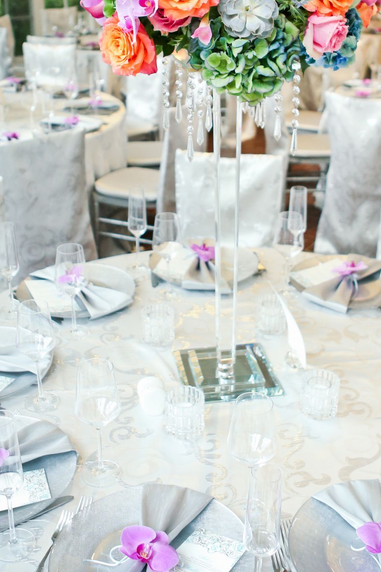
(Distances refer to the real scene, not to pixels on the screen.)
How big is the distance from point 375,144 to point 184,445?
7.80 feet

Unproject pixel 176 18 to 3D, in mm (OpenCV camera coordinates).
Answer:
(-25, -458, 1276)

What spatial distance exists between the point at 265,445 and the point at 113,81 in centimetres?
497

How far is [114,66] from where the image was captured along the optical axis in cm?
141

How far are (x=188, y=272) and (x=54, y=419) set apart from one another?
0.68 m

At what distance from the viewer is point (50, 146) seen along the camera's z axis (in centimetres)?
292

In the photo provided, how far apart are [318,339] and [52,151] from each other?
148 centimetres

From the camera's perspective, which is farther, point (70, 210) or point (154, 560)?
point (70, 210)

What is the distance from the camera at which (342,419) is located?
1.61 meters

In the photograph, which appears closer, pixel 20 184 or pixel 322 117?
pixel 20 184

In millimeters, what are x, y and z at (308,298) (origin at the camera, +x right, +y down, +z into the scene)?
(322, 33, 2083)

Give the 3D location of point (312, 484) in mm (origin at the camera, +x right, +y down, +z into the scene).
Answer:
(224, 360, 1432)

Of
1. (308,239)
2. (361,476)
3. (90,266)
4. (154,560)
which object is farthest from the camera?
(308,239)

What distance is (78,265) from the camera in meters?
2.02

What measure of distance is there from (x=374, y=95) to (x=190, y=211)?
221cm

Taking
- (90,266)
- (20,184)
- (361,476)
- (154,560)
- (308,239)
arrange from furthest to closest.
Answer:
(308,239) → (20,184) → (90,266) → (361,476) → (154,560)

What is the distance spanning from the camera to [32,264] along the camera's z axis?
3092 mm

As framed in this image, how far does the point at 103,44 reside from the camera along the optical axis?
1412 mm

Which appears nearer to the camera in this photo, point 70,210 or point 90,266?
point 90,266

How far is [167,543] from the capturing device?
1244 mm

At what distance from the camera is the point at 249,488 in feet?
3.79

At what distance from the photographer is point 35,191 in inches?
117

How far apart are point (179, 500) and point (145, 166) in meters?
3.20
